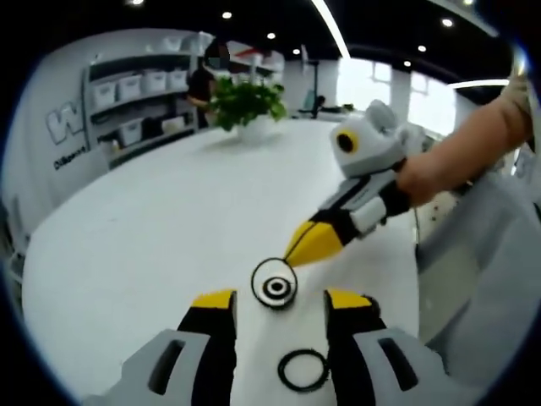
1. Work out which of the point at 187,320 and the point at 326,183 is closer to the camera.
point at 187,320
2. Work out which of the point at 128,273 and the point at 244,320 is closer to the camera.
point at 244,320
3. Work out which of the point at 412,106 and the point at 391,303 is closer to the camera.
point at 391,303
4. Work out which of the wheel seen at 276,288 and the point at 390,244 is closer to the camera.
wheel seen at 276,288
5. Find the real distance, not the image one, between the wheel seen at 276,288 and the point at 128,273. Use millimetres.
224
